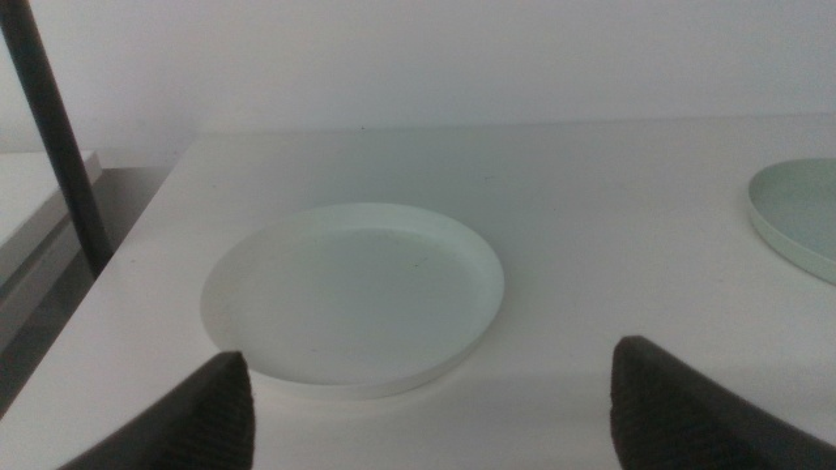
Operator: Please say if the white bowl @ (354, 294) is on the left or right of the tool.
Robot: Left
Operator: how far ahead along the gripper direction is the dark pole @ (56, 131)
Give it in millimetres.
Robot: Around 304 millimetres
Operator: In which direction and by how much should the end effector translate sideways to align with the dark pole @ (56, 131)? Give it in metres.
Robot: Left 0.248 metres
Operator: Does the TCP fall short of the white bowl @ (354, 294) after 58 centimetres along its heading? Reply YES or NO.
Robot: NO
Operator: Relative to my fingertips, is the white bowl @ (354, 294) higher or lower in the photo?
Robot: Higher
